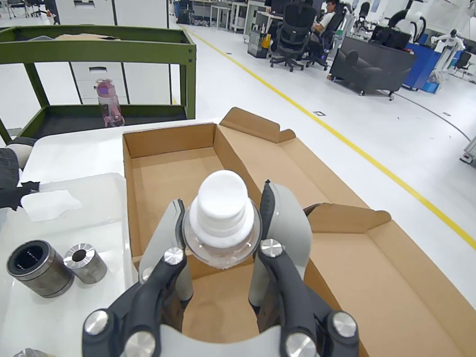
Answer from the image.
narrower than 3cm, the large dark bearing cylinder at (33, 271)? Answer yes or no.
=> no
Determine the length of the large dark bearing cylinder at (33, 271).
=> about 8.3cm
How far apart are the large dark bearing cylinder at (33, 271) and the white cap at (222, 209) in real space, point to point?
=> about 29.1cm
